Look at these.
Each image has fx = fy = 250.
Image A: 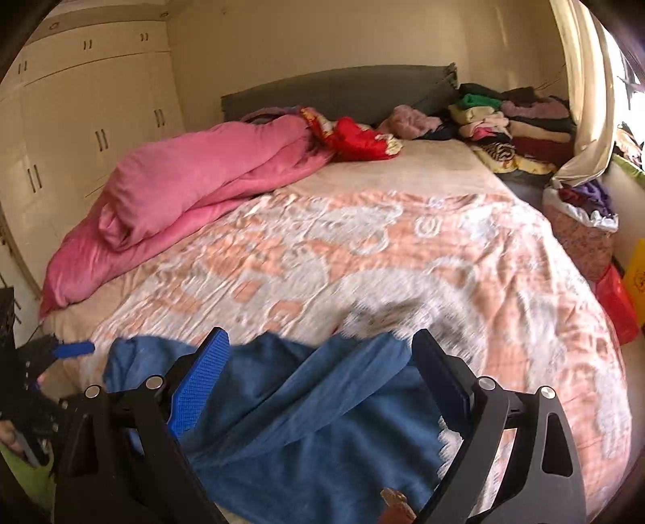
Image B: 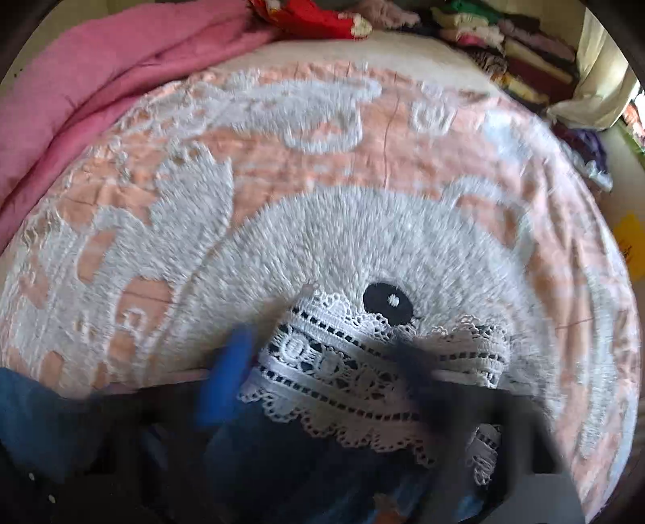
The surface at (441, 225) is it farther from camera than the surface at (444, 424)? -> yes
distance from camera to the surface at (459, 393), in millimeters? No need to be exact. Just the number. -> 64
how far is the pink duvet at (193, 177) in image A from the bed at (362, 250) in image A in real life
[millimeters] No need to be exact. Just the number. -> 457
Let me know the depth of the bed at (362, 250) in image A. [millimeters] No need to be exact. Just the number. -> 453
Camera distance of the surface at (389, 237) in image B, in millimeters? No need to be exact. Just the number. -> 156
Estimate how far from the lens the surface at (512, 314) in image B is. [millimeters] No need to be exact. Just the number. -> 126
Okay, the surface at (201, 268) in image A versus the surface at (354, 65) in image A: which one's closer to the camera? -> surface at (201, 268) in image A
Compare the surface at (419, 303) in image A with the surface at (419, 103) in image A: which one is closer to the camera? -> surface at (419, 303) in image A
